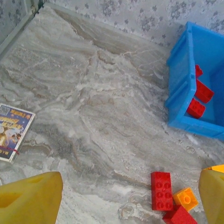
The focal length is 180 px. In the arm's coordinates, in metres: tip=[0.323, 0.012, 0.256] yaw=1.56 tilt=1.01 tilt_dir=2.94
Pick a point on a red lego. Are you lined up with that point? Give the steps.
Red lego: pixel (161, 190)
Going straight down, the gripper lands at: (86, 208)
Offset right in the picture ≈ 0.126 m
Offset up in the picture ≈ 0.029 m
Picture right, in the arm's axes = (cos(yaw), sin(yaw)) = (cos(1.56), sin(1.56)) = (0.011, 1.000)
Picture up, in the arm's axes = (-sin(yaw), cos(yaw)) = (-1.000, 0.011)
Move = offset right × picture right + offset up × picture up = 0.126 × (0.011, 1.000) + 0.029 × (-1.000, 0.011) = (-0.028, 0.126) m
Target = tip + move = (0.323, 0.012) + (-0.028, 0.126) = (0.295, 0.138) m
Distance to move = √((-0.028)² + 0.126²) = 0.129 m
Lined up (within 0.02 m)? 0.129 ≥ 0.02, so no
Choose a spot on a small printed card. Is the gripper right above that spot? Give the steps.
Small printed card: pixel (4, 132)
Going straight down, the gripper lands at: (86, 208)
Offset right in the picture ≈ -0.144 m
Offset up in the picture ≈ 0.102 m
Picture right, in the arm's axes = (cos(yaw), sin(yaw)) = (cos(1.56), sin(1.56)) = (0.011, 1.000)
Picture up, in the arm's axes = (-sin(yaw), cos(yaw)) = (-1.000, 0.011)
Move = offset right × picture right + offset up × picture up = -0.144 × (0.011, 1.000) + 0.102 × (-1.000, 0.011) = (-0.104, -0.143) m
Target = tip + move = (0.323, 0.012) + (-0.104, -0.143) = (0.219, -0.131) m
Distance to move = √((-0.104)² + (-0.143)²) = 0.177 m
Lined up (within 0.02 m)? 0.177 ≥ 0.02, so no
